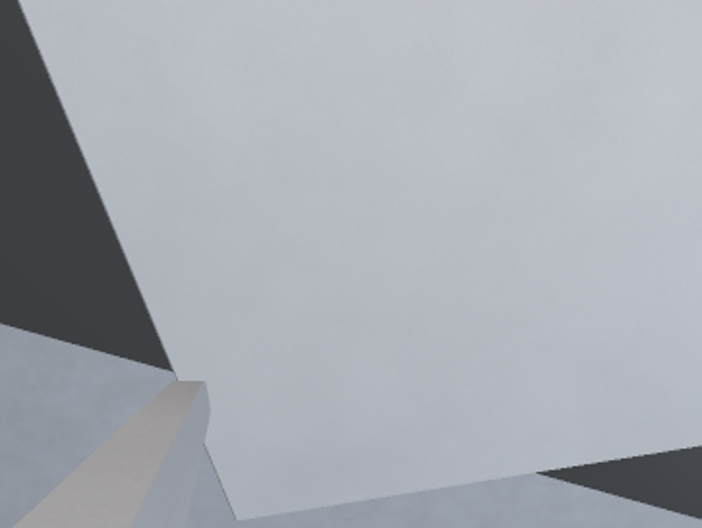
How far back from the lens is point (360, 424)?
~23 centimeters.
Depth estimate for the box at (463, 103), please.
~18 centimeters.
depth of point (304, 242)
~20 centimeters.
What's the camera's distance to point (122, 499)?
~11 centimeters.
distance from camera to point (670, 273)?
~20 centimeters.
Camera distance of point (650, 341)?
~21 centimeters.
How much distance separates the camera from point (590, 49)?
~17 centimeters.
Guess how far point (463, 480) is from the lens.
~24 centimeters.
